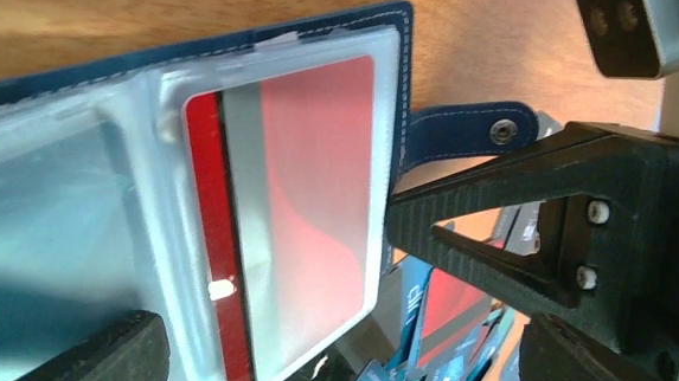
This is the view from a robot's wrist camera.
The lateral move that lines the hand up with the strap seen at 484,129 is 1.9 in right.
Going by the hand-eye camera, the hand must shift toward the strap seen at 484,129 up.
The strap seen at 484,129 lies ahead of the gripper tips, along the gripper axis, by 3.3 in.
